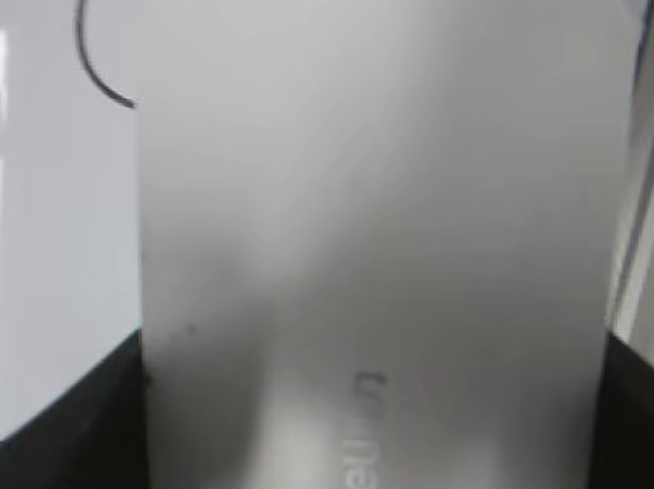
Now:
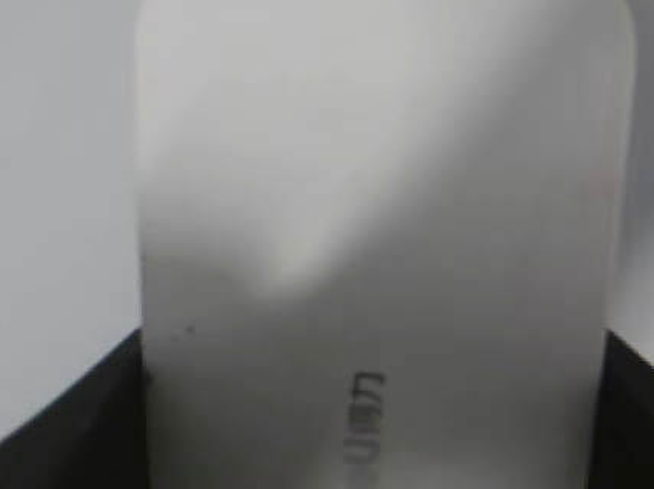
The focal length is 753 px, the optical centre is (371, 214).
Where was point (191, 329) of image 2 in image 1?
moved
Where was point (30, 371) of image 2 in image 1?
out of view
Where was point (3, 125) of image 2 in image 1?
out of view
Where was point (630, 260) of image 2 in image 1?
out of view
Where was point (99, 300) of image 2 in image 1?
out of view
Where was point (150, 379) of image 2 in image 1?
on the gripper
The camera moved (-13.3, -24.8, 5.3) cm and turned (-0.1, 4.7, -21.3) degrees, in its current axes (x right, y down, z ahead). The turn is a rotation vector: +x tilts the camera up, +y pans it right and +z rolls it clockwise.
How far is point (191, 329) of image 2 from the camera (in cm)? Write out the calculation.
Same point in image 1: it moved, so can't triangulate
Depth by eye ≈ 9.7 cm
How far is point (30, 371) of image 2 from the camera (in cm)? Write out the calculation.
Same point in image 1: out of view, so can't triangulate
Depth by eye ≈ 21.8 cm
